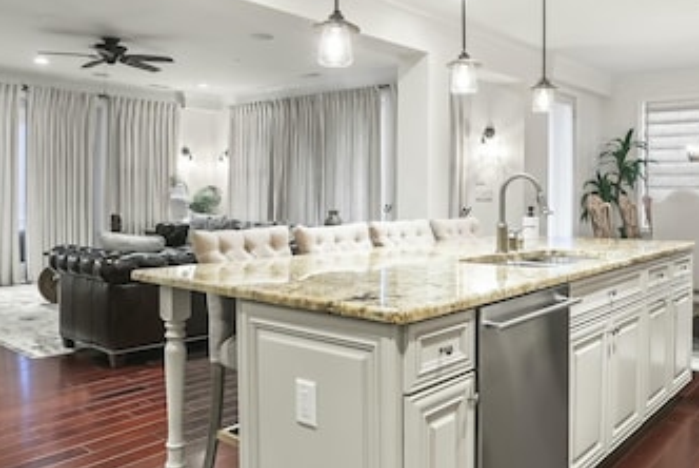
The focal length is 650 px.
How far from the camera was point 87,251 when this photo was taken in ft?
16.0

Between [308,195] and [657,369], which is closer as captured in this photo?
[657,369]

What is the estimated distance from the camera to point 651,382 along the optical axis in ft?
10.3

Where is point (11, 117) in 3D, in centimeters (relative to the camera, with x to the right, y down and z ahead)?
(-411, -146, 817)

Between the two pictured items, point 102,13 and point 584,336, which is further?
point 102,13

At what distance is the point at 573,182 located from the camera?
787cm

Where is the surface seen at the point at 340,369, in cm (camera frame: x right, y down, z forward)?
(-2, 36, 177)

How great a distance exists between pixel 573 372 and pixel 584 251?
0.99 meters

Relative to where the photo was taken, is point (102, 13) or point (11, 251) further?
point (11, 251)

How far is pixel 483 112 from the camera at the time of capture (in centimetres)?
605

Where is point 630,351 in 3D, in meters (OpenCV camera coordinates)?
(1.27, 0.52, 2.90)

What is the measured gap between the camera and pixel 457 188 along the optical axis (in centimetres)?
563

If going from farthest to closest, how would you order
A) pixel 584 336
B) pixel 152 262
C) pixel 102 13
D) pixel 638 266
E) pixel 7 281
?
pixel 7 281 > pixel 102 13 > pixel 152 262 > pixel 638 266 > pixel 584 336

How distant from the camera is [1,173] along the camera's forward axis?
26.6 feet

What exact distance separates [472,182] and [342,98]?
3.50 meters

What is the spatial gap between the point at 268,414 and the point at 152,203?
26.1 feet

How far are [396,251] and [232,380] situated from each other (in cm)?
142

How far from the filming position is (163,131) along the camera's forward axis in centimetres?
958

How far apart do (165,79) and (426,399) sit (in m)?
7.99

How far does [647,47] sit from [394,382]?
239 inches

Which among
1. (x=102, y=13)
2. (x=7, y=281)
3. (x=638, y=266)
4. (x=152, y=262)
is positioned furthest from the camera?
(x=7, y=281)

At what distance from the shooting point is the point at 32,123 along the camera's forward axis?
27.2 ft

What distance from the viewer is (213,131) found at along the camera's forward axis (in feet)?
34.1
